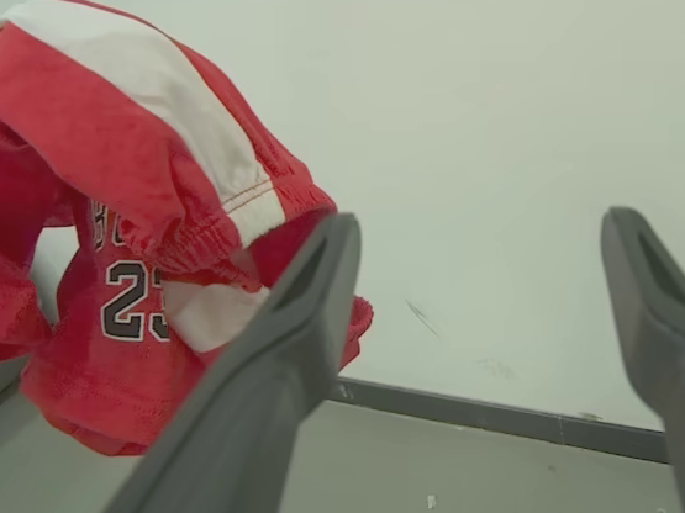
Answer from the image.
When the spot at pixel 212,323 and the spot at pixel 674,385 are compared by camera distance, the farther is the spot at pixel 212,323.
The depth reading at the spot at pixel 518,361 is 67.6cm.
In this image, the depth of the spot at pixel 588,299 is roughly 57.7cm.
